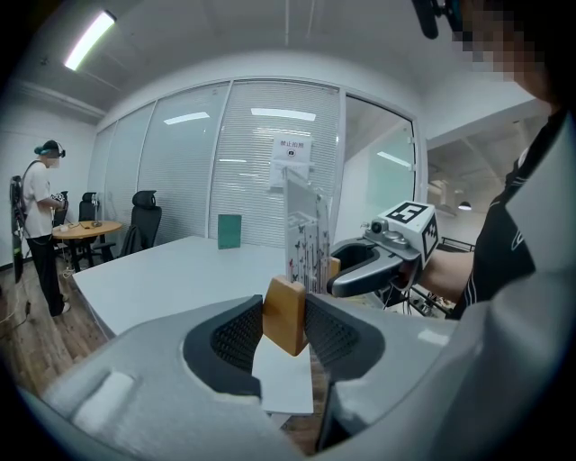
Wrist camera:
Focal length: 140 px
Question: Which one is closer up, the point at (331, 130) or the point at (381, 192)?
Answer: point at (331, 130)

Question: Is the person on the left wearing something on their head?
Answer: Yes, they are.

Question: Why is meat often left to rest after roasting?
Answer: Resting helps the meat keep its juices when it is sliced.

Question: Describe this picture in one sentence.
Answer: A fisheye view of an office-like room shows a gripper holding a small item above a white table, with one person close by on the right and another standing in the background on the left.

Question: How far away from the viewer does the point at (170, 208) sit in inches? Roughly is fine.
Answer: 46

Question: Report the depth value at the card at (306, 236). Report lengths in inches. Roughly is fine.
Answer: 5

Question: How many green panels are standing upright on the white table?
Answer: There is one green panel.

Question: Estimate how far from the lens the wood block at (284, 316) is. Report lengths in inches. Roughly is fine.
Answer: 4

